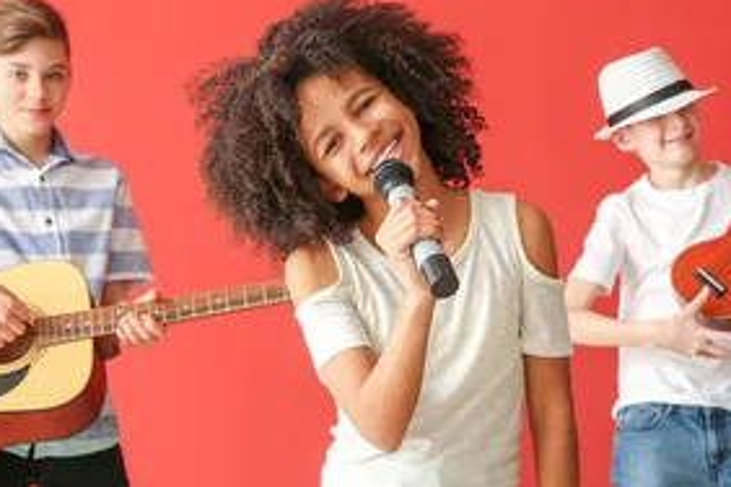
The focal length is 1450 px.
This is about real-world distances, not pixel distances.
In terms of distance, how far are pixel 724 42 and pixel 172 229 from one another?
48.5 inches

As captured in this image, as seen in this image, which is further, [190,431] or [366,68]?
[190,431]

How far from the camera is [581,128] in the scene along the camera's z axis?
305 cm

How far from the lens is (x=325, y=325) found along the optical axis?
1646mm

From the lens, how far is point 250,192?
1.70 metres

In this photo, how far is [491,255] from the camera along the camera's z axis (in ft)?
5.53

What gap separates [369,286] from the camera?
1.69m

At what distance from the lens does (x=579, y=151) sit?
3051mm

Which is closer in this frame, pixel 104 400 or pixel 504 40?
pixel 104 400

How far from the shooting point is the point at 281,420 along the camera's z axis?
3.13 metres

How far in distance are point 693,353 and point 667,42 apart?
80 cm

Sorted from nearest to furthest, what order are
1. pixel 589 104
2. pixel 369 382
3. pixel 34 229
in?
pixel 369 382
pixel 34 229
pixel 589 104

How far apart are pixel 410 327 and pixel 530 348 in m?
0.21

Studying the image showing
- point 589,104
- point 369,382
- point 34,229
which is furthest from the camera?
point 589,104

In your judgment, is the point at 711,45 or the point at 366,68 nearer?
the point at 366,68

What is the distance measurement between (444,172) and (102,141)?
4.92 ft

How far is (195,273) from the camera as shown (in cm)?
314

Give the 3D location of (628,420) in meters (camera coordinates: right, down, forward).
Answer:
(0.49, 0.33, 2.66)

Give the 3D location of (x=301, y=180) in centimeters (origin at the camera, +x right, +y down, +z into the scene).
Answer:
(-7, -7, 170)

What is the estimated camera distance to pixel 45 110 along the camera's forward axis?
2.54 metres

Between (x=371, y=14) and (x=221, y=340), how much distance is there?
4.93 ft

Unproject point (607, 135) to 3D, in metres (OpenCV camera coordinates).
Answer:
(0.46, -0.20, 2.72)

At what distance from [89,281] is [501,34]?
1.02 meters
